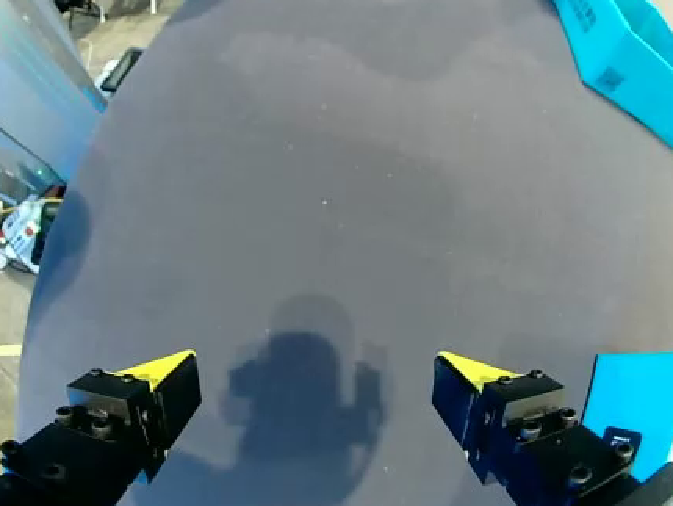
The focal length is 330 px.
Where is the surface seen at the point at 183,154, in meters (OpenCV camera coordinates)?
(-0.157, -0.101, 0.303)

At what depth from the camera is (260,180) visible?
0.300 metres

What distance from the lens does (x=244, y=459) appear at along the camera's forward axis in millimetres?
245

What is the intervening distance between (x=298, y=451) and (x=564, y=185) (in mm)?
402

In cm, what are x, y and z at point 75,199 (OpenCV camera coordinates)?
(-29.5, -5.7, 28.4)

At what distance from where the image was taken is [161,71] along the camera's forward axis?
32.6 cm

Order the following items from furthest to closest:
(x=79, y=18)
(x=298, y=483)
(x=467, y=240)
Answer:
(x=79, y=18)
(x=467, y=240)
(x=298, y=483)

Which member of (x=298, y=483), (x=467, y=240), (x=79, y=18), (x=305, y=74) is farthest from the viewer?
(x=79, y=18)

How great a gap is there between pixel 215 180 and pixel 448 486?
1.235 ft

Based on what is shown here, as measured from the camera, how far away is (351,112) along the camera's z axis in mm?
323

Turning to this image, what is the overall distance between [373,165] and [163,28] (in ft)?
1.212

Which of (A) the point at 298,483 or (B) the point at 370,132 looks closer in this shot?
(A) the point at 298,483

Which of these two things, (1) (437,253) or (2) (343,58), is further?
(2) (343,58)

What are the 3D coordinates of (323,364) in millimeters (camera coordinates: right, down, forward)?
(-11, 94, 269)

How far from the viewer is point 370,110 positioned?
1.063 feet

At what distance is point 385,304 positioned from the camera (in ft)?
0.926

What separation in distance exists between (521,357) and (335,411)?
0.186m

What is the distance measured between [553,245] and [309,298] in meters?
0.265

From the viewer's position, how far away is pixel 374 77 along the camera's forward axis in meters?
0.335

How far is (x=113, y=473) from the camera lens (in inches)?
1.84

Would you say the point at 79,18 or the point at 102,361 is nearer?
the point at 102,361

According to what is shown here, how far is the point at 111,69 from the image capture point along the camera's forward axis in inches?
31.45

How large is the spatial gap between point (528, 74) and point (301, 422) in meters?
0.506
